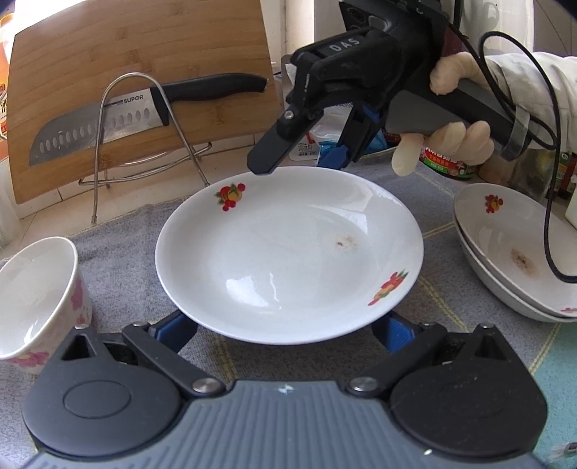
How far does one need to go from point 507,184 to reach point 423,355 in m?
0.40

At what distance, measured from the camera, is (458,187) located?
0.988 ft

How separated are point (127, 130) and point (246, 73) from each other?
0.14m

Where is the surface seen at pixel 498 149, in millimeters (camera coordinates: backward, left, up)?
(-141, -154, 65)

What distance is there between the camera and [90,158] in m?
0.23

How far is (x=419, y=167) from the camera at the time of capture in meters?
0.34

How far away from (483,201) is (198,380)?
298mm

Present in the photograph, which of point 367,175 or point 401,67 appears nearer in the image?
point 401,67

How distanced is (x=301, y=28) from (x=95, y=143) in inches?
14.33

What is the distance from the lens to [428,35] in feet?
0.42

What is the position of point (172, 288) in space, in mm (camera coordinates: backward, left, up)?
(-125, 57, -24)

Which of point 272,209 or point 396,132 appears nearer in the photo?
point 396,132

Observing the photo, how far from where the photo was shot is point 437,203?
26.9cm

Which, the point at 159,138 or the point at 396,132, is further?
the point at 159,138

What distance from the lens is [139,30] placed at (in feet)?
0.68

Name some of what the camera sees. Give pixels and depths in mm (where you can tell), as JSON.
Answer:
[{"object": "white plate", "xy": [289, 253], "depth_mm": 187}, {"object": "floral bowl", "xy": [36, 299]}, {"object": "grey cloth", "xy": [119, 231], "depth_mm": 236}]

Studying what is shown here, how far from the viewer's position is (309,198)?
0.22m

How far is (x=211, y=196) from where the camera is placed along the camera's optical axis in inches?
7.95
